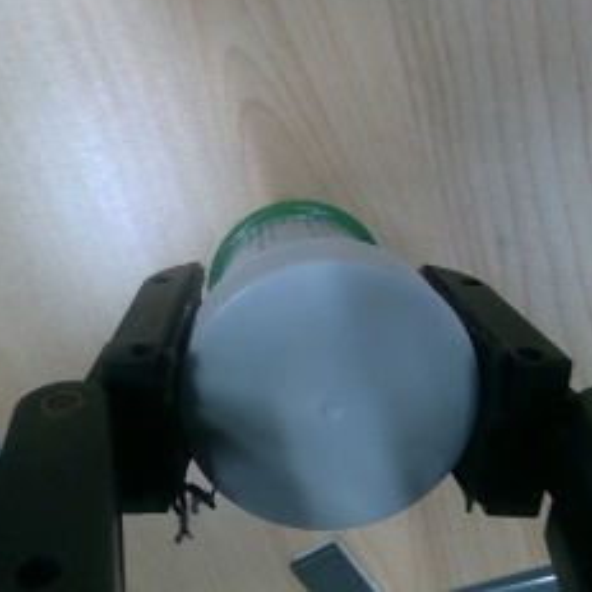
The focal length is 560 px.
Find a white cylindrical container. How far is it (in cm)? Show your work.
Pixel: (327, 389)
Edges: (192, 332), (474, 413)
Apparent size = √((474 - 192)² + (413 - 332)²) = 293 px
Physical size ≈ 4.2 cm
Distance from the camera = focal length · physical size / apparent size = 560 · 4.2 / 293 = 8.0 cm
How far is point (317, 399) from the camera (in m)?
0.08
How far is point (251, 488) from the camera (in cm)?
8.1
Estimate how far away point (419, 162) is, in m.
0.17
